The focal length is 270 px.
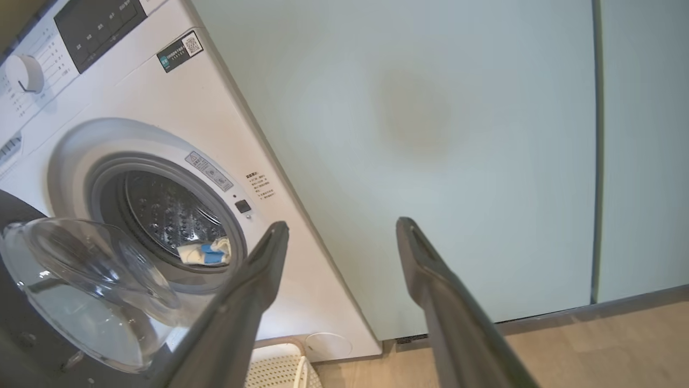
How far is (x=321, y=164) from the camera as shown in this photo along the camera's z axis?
1.235ft

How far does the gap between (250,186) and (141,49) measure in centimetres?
22.1

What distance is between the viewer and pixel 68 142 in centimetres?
41.2

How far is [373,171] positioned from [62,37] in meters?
0.458

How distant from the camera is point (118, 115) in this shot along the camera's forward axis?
37.0 cm

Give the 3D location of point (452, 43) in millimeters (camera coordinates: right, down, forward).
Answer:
(125, -170, 291)

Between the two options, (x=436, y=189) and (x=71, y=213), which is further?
(x=71, y=213)

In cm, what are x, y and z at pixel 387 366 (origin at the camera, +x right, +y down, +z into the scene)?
(10.5, 39.6, 59.8)

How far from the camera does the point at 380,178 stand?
379 millimetres

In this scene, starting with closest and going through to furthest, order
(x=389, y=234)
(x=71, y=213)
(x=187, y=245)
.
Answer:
(x=389, y=234), (x=71, y=213), (x=187, y=245)

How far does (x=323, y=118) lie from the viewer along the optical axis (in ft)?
1.129

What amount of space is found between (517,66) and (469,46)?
0.205 feet

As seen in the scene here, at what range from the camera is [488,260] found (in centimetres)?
43.2

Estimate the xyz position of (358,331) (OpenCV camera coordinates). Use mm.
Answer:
(35, 292, 558)

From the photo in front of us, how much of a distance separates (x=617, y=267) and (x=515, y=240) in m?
0.194

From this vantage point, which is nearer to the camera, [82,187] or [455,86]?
[455,86]

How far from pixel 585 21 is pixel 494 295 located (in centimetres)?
42.3

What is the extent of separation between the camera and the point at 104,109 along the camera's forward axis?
36.9cm

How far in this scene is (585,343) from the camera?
485mm

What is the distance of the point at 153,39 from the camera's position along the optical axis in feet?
1.031

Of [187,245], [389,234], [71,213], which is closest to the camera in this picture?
[389,234]

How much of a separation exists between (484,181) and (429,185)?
7.5 cm
